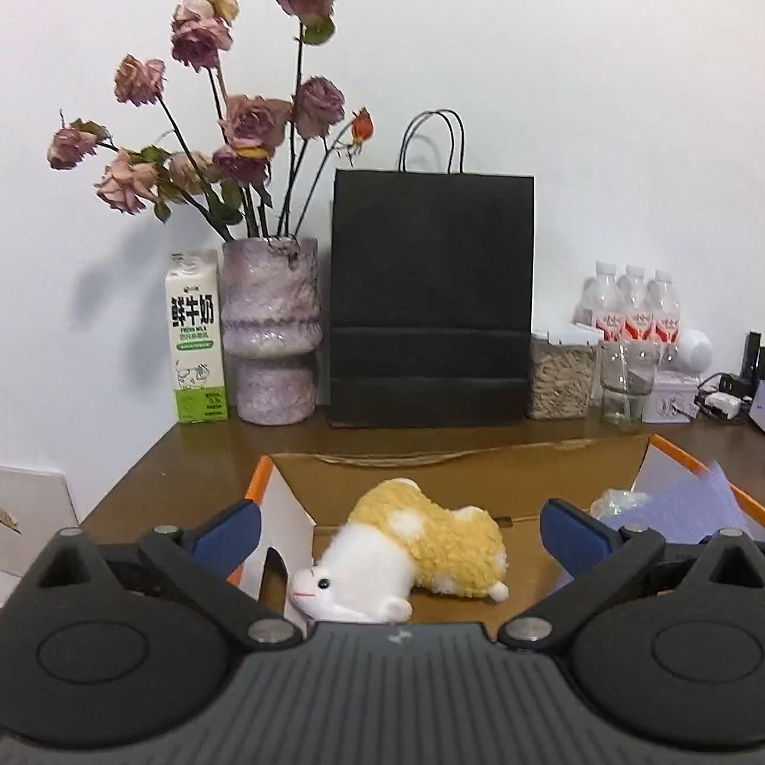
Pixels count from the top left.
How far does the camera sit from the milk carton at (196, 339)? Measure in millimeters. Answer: 532 millimeters
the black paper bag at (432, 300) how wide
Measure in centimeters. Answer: 25.1 centimeters
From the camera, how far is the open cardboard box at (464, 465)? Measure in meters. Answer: 0.330 meters
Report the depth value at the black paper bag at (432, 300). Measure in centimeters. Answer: 53.0 centimeters
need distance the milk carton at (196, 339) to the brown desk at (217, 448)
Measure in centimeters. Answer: 15.2 centimeters
